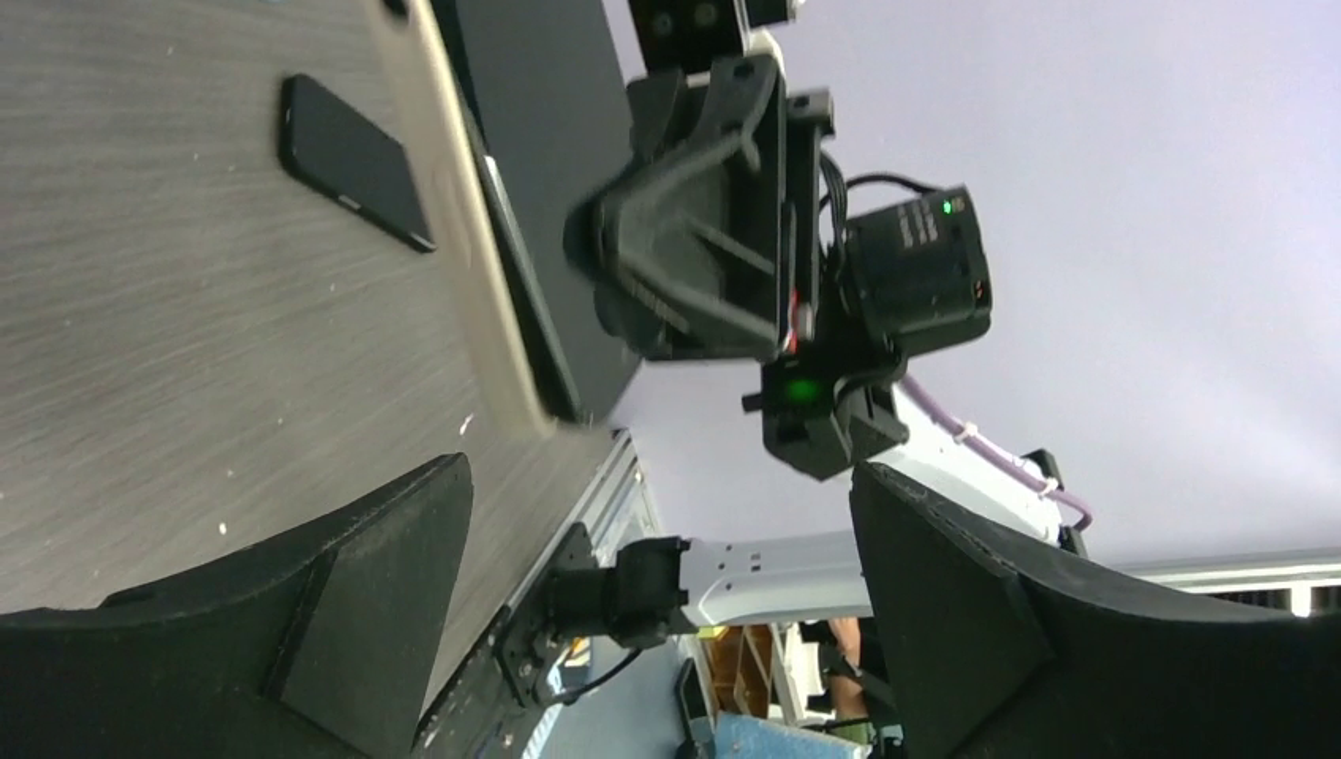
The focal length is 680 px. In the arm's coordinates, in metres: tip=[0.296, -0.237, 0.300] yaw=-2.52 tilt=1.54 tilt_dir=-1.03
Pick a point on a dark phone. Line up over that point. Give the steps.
Dark phone: at (342, 157)
Where the gripper would land: left of the picture
Error right in the picture: about 0.072 m
Error up in the picture: about 0.329 m
Picture right, in the arm's axes = (cos(yaw), sin(yaw)) = (cos(-2.52), sin(-2.52)) = (-0.813, -0.582)
Picture up, in the arm's axes = (-sin(yaw), cos(yaw)) = (0.582, -0.813)
Move = error right * picture right + error up * picture up = 0.072 * (-0.813, -0.582) + 0.329 * (0.582, -0.813) = (0.133, -0.309) m
New position = tip + move = (0.296, -0.237) + (0.133, -0.309) = (0.429, -0.546) m
Length of the move = sqrt(0.133^2 + (-0.309)^2) = 0.336 m
Lined up before moving (within 0.02 m)? 0.336 >= 0.02, so no
